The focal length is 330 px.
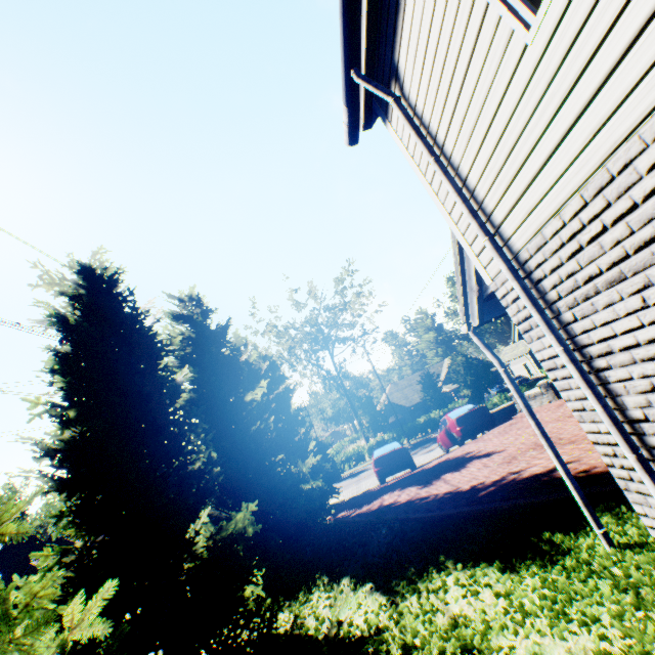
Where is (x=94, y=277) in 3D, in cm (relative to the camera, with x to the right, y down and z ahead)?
(-518, -111, 729)

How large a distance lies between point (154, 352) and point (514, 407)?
2012 centimetres

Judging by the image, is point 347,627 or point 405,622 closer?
point 405,622

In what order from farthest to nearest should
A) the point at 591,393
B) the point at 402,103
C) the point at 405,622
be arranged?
the point at 405,622, the point at 402,103, the point at 591,393

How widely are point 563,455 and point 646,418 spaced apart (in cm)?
593

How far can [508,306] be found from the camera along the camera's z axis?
3807 mm

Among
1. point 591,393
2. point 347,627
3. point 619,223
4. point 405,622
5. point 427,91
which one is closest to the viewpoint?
point 619,223

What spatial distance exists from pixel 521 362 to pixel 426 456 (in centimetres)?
3669

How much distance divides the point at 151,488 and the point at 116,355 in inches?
113

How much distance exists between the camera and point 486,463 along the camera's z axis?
9.44m

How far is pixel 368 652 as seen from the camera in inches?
187

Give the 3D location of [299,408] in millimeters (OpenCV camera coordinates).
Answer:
(-1985, 5737, 23094)

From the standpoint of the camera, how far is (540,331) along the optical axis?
3.44 meters

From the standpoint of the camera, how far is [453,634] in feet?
13.6

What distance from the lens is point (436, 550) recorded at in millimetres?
6023

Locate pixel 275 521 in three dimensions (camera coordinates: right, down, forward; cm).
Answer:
(-164, 614, 1038)

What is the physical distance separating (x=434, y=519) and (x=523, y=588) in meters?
3.09

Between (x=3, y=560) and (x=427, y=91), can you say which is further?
(x=3, y=560)

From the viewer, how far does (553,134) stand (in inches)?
94.6

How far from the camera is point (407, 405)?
48.4m

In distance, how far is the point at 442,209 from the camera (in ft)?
14.0

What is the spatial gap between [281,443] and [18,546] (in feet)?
214

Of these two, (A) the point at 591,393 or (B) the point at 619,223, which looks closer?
(B) the point at 619,223
